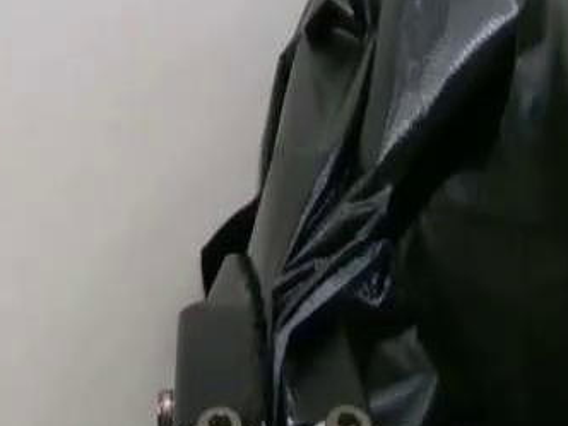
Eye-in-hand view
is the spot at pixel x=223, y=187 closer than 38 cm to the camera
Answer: yep
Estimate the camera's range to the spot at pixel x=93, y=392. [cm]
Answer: 25.5 cm
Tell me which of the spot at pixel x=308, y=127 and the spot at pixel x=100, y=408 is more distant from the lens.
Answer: the spot at pixel x=100, y=408
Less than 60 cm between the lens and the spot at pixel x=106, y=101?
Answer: yep
